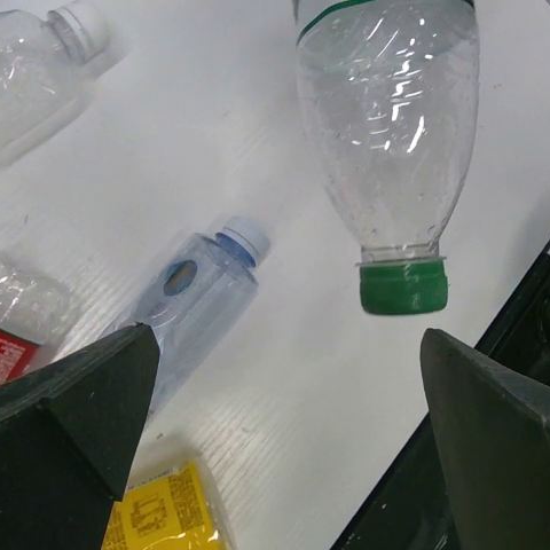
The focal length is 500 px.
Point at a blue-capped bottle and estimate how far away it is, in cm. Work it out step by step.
Location: (193, 303)
Opposite edges: (155, 277), (221, 337)
Apparent size = √((221 − 155)² + (337 − 277)²) = 89 px
Real size ≈ 6.1 cm
Depth = focal length × real size ÷ apparent size = 500 × 6.1 ÷ 89 = 34.3 cm
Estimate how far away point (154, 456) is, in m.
0.323
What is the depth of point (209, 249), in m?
0.348
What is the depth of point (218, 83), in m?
0.369
